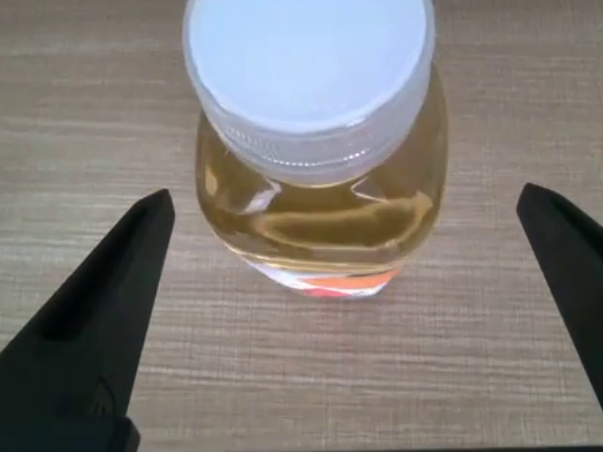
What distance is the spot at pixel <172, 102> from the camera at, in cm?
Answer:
about 27.1 cm
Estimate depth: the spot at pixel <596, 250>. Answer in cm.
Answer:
about 8.8 cm
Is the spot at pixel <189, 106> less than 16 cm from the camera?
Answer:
no
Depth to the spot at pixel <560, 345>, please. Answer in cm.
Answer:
about 20.8 cm
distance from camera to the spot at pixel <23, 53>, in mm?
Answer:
about 298 mm
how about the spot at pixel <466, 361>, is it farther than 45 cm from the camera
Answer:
no
